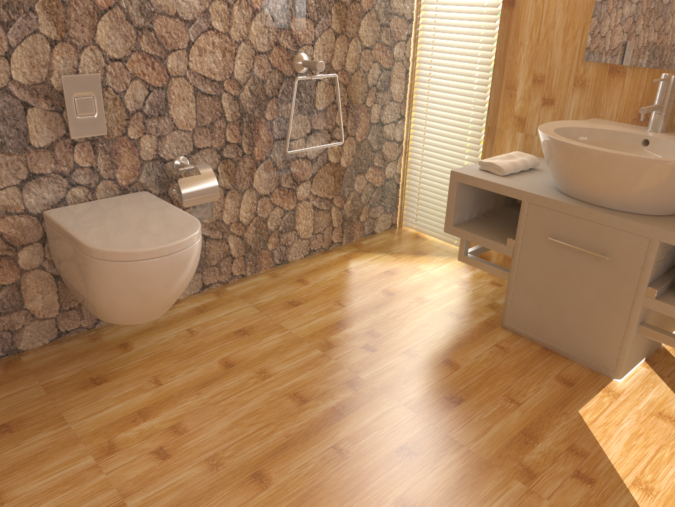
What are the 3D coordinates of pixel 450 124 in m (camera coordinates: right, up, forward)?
(0.56, 0.63, 2.87)

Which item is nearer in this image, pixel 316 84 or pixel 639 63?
pixel 639 63

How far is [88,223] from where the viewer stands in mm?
1842

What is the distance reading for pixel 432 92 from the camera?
9.59ft

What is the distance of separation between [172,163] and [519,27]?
1555 mm

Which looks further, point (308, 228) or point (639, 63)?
point (308, 228)

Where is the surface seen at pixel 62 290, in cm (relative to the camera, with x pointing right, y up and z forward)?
(-97, -13, 207)

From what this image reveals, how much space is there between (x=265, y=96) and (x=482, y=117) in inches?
40.6

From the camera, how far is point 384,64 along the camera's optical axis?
9.15 feet

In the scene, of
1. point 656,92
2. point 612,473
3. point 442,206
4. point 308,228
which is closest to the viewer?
point 612,473

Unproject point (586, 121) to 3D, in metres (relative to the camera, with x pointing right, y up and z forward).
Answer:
(0.97, 0.51, 2.27)

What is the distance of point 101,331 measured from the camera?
222 cm

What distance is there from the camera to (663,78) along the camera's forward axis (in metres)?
2.03

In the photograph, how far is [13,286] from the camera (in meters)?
1.95

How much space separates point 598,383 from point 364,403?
83 centimetres

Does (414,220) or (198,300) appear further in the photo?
(414,220)

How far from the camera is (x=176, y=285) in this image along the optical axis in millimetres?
1829

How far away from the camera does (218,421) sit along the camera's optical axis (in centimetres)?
178

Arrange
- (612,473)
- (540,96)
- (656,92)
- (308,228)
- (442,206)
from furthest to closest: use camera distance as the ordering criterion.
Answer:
(442,206), (308,228), (540,96), (656,92), (612,473)

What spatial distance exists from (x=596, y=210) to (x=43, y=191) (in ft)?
5.98

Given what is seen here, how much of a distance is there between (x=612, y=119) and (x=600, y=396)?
1083 mm

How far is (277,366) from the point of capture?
205 centimetres

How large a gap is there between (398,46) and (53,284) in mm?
1860
